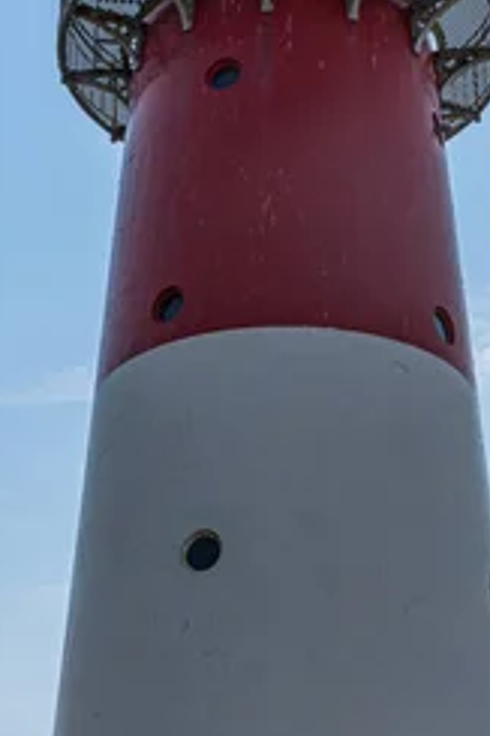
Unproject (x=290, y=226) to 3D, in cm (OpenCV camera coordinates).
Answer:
(45, -140, 1759)

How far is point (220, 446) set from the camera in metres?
16.8

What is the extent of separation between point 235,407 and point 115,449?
1524mm

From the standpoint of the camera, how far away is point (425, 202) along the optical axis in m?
18.6

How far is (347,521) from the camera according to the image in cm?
1644

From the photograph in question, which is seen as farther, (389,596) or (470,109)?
(470,109)

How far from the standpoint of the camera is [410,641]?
16.1 m

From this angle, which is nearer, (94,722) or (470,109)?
(94,722)

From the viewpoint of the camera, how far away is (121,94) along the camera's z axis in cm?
2117

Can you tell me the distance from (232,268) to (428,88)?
3776mm

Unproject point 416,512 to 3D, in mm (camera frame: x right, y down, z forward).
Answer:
(1619, 1362, 16784)

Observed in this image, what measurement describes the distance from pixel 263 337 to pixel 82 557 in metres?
2.86

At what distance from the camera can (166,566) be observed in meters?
16.6

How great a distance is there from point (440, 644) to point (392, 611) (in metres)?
0.58

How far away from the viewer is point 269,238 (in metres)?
17.5

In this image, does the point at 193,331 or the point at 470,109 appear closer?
the point at 193,331

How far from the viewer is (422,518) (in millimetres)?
16815

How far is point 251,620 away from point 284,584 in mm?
443

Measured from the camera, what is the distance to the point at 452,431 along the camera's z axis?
17640mm

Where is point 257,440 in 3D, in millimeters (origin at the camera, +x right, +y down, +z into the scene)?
(114, 676, 16733)

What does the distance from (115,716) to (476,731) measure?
3.29 metres
